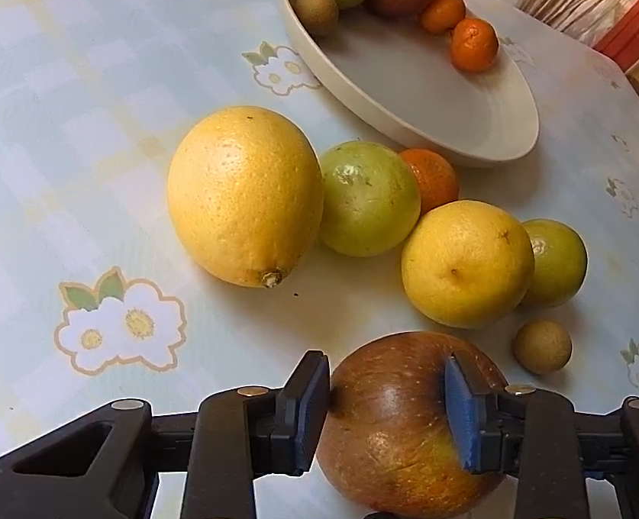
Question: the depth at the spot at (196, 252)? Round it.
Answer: The depth of the spot at (196, 252) is 7 inches.

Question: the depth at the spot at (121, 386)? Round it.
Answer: The depth of the spot at (121, 386) is 7 inches.

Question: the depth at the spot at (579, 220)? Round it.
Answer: The depth of the spot at (579, 220) is 15 inches.

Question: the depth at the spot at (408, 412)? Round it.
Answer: The depth of the spot at (408, 412) is 6 inches.

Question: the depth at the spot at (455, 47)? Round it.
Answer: The depth of the spot at (455, 47) is 15 inches.

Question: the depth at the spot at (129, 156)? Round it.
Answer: The depth of the spot at (129, 156) is 9 inches.

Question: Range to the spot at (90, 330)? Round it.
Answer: The image puts the spot at (90, 330) at a depth of 7 inches.

